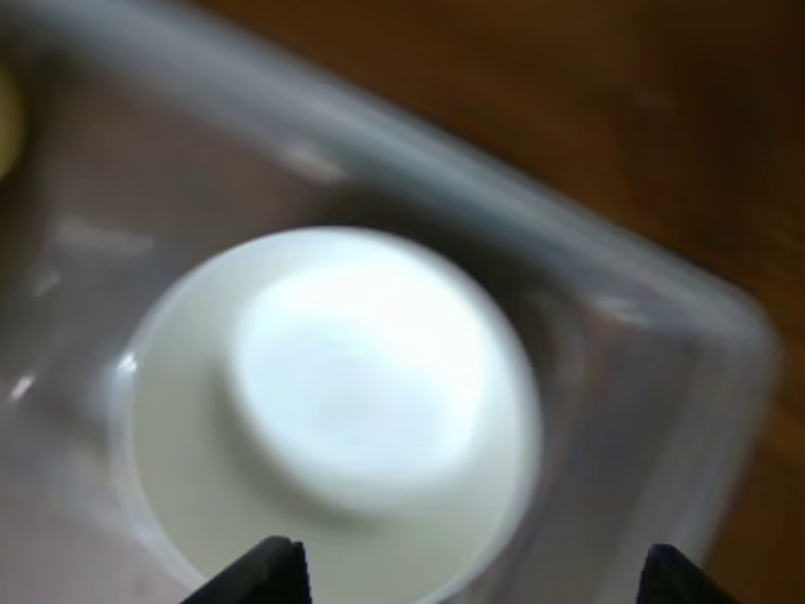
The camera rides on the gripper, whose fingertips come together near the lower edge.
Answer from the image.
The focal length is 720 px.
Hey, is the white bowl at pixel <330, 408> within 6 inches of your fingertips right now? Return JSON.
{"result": false}
